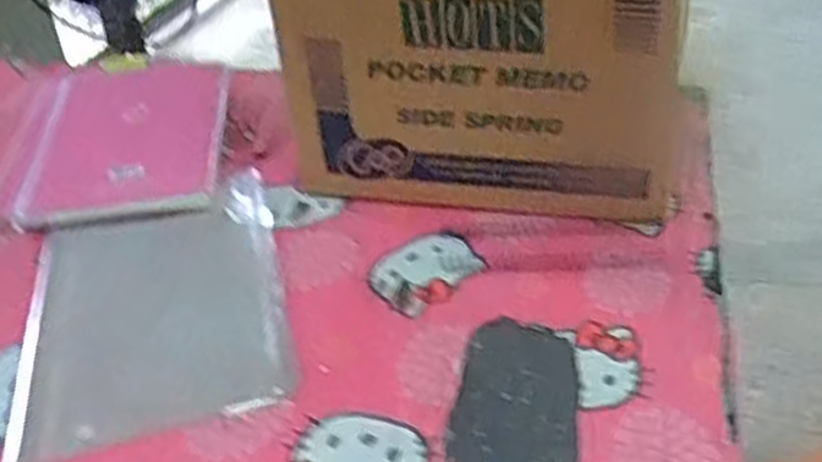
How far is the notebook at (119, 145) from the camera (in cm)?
79.3
